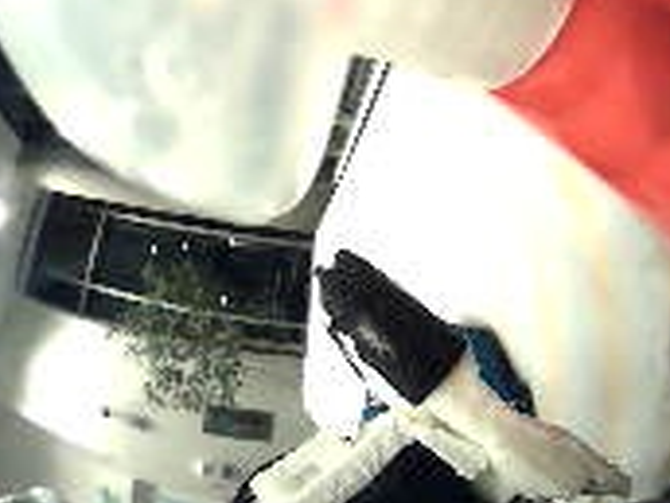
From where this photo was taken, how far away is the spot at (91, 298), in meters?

3.33 m

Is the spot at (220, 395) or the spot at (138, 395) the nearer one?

the spot at (220, 395)

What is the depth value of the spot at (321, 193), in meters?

3.14 m

